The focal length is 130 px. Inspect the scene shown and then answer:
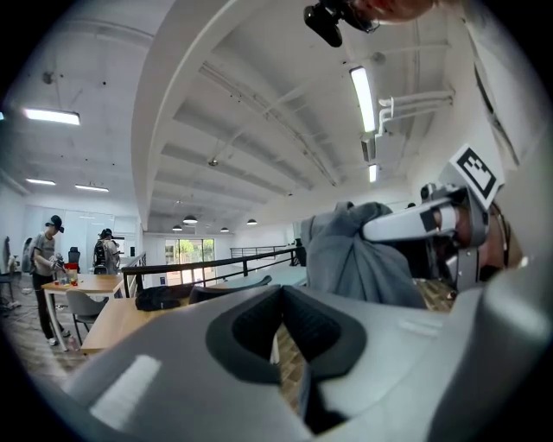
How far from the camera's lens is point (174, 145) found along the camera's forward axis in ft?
8.428

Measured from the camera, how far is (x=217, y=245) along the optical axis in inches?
264.21

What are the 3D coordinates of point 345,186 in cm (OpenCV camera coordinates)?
(275.1, -139.1, 501.7)

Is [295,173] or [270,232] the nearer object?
[295,173]

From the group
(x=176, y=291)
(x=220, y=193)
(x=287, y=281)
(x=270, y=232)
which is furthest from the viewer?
(x=270, y=232)

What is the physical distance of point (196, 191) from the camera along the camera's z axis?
4985mm

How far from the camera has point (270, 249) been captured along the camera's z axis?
619.2 cm

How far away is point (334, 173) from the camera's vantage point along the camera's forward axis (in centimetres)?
450.5

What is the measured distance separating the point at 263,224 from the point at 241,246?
1754mm

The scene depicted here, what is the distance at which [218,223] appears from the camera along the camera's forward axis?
7.053 meters

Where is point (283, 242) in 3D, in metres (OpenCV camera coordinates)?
(0.218, 1.026, 5.985)

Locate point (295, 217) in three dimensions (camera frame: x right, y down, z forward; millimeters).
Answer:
(771, -100, 5942)

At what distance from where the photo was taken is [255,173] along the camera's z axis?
4713 millimetres

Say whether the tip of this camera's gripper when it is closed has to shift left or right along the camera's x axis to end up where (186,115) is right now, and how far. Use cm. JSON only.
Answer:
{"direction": "left", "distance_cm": 180.9}

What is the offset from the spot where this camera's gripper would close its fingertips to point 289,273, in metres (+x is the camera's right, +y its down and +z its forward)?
(0.147, 0.715, 1.689)

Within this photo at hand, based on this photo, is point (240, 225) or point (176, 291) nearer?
point (176, 291)

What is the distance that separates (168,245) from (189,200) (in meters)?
3.001

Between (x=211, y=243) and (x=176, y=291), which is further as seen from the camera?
(x=211, y=243)

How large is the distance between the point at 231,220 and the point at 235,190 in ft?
7.395

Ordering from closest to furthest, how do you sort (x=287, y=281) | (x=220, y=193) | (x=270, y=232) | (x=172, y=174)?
1. (x=287, y=281)
2. (x=172, y=174)
3. (x=220, y=193)
4. (x=270, y=232)

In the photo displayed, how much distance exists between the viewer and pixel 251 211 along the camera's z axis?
726.2 cm

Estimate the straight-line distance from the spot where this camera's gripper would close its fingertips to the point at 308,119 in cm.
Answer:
308.9

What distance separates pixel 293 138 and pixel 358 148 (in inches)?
76.58

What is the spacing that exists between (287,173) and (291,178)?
32.7 cm

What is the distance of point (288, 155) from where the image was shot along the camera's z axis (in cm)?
366.5

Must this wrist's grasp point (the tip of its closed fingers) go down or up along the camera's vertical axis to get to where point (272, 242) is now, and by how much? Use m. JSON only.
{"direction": "down", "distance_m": 1.009}

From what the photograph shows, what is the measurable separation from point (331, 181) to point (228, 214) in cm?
561.7
